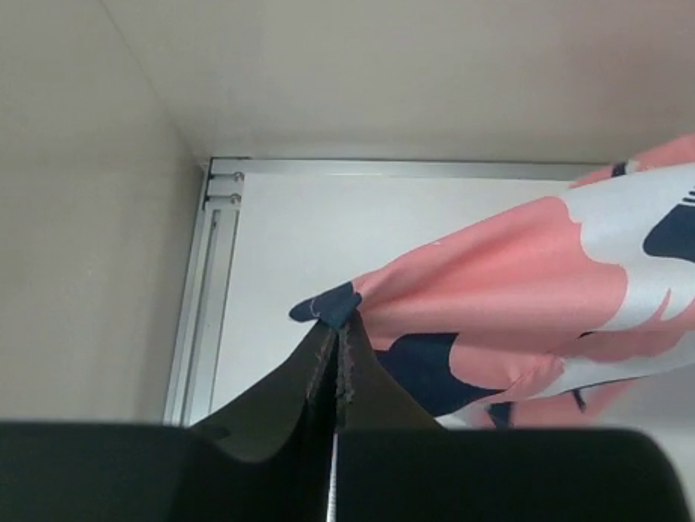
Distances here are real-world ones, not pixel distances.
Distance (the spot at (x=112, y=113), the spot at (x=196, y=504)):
52.3 cm
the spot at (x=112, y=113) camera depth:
50.3 cm
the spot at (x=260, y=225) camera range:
68.1 cm
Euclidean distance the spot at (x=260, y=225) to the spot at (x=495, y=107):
28.8 cm
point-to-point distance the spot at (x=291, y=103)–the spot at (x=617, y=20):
30.8 cm
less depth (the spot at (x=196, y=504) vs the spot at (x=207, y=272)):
the spot at (x=196, y=504)
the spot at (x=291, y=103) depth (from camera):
60.2 cm
